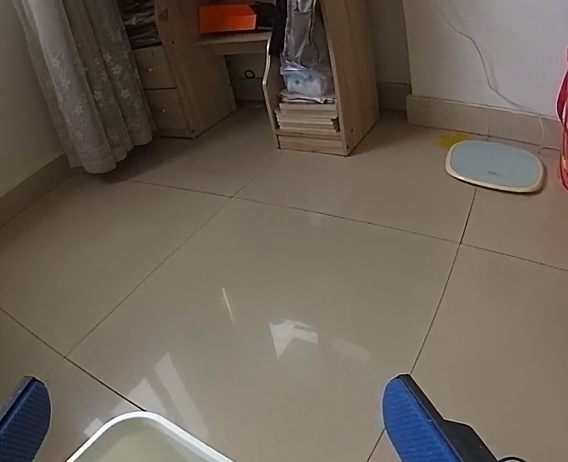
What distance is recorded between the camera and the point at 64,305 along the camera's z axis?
876 millimetres

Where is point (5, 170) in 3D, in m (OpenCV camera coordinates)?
(-0.942, -0.226, 1.248)

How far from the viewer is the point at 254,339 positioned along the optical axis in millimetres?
743

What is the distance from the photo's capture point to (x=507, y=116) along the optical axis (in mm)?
1146

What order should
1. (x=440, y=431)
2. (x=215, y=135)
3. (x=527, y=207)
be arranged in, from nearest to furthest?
(x=440, y=431) → (x=527, y=207) → (x=215, y=135)

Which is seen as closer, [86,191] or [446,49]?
[446,49]

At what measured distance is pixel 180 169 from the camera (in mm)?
1327

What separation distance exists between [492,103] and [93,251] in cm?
121.2

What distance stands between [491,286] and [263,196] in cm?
61.3

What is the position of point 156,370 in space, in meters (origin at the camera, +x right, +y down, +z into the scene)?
(-0.220, 0.245, 0.705)

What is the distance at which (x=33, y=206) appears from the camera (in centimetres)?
131.9

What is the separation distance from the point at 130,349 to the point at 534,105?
1235 millimetres

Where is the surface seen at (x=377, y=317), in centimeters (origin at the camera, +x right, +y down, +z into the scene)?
(16.7, 14.9, 73.9)

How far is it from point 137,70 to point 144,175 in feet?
1.274

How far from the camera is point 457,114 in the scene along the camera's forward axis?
1239 millimetres

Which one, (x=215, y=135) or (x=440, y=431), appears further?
(x=215, y=135)

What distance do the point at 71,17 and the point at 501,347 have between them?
1362mm

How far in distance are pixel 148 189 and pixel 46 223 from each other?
1.141 feet

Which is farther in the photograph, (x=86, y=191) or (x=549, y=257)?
(x=86, y=191)

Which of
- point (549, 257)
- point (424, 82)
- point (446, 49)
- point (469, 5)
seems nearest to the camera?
point (549, 257)

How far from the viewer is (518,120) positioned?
1.133 metres

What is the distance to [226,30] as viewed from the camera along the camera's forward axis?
4.538 feet

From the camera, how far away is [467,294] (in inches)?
29.39
